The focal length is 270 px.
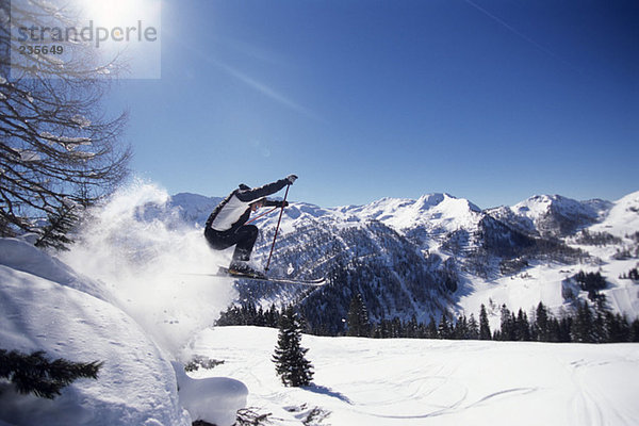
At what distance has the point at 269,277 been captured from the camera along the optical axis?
1086 cm

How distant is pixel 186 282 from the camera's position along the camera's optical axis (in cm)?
978

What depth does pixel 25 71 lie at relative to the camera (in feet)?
17.4

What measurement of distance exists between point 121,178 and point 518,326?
7996 centimetres

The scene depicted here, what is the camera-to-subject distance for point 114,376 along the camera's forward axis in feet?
9.62

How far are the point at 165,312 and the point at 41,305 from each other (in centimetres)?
425

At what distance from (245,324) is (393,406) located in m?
51.9

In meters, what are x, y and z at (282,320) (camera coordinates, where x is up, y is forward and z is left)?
(-8.28, 20.89, 2.84)

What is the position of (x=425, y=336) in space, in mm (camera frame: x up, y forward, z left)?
(-27875, 61188, -24014)

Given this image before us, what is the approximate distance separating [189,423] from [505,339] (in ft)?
251

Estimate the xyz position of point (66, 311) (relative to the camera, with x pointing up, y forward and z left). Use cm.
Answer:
(-119, 326, 305)

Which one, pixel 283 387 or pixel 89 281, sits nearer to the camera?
pixel 89 281

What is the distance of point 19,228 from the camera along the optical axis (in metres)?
7.00

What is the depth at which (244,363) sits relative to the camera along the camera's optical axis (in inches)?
950

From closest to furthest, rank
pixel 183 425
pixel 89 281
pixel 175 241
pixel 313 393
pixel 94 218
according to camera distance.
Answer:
pixel 183 425 < pixel 89 281 < pixel 94 218 < pixel 175 241 < pixel 313 393

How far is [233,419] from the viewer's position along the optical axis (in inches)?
203

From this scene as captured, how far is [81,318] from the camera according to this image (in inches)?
129

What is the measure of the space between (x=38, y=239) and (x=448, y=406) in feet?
57.7

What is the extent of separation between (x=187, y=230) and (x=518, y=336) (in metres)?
75.9

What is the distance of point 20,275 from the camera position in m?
3.33

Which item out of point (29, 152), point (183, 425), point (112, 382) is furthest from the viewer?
point (29, 152)

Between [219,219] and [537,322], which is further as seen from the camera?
[537,322]

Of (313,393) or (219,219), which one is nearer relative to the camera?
(219,219)
